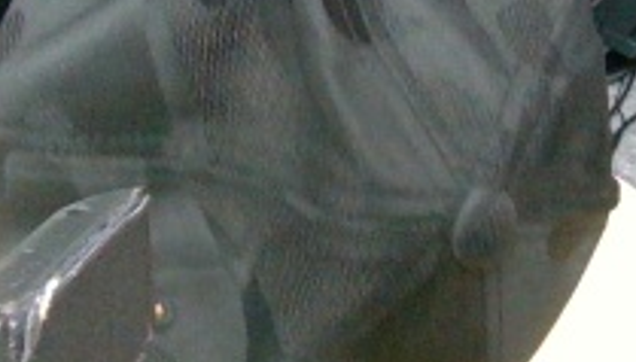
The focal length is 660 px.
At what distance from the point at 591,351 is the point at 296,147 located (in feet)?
0.943

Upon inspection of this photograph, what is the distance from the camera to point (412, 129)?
133 millimetres

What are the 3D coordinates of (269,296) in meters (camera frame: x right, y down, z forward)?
(-0.010, 0.025, 0.145)

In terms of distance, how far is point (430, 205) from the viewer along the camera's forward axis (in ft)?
0.426

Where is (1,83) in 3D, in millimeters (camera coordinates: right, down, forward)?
(-77, -24, 164)

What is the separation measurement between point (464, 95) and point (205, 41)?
0.056 m

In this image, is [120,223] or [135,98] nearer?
[120,223]

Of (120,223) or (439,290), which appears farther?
(439,290)

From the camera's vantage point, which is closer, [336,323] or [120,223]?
[120,223]

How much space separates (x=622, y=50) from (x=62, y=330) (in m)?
1.696

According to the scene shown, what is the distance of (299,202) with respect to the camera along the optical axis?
0.455 ft

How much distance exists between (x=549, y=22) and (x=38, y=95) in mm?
121

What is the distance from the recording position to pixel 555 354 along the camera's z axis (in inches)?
13.95

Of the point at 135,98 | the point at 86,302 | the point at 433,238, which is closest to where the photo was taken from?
the point at 86,302

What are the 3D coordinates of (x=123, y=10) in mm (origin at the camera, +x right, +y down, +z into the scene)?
(-43, -38, 150)

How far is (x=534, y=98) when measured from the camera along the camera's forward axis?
144 mm

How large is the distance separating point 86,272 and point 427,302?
0.261 feet

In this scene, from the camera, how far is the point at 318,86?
5.23 inches

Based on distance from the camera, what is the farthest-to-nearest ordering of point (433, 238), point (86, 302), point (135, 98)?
1. point (135, 98)
2. point (433, 238)
3. point (86, 302)

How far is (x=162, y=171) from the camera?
155 millimetres

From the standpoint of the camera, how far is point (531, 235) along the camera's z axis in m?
0.146

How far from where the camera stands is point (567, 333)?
1.199ft
